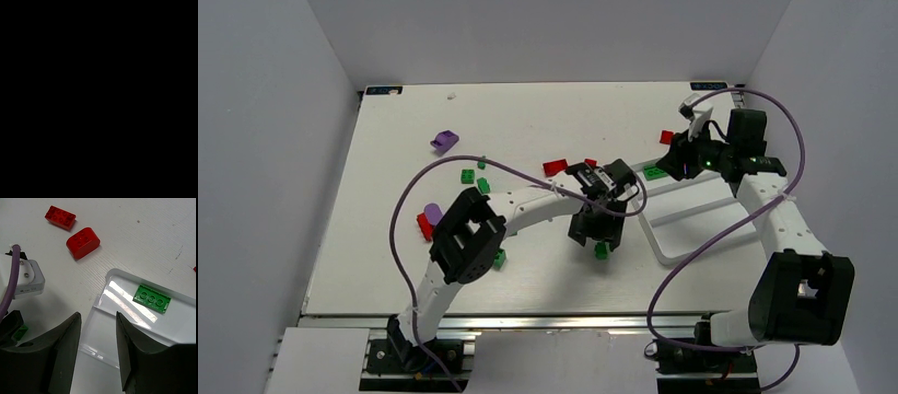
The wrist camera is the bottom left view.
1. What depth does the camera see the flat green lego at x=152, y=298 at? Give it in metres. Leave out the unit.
0.300
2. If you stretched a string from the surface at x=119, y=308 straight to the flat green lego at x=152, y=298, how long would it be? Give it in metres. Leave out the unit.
0.065
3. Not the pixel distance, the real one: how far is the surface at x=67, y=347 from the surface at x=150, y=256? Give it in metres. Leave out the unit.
0.282
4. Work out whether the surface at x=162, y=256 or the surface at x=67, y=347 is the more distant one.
surface at x=162, y=256
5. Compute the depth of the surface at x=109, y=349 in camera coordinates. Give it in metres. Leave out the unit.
0.299
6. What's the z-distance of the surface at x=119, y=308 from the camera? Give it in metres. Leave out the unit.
0.311
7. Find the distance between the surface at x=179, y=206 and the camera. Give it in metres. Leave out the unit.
0.332
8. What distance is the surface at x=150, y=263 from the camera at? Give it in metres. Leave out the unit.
0.321
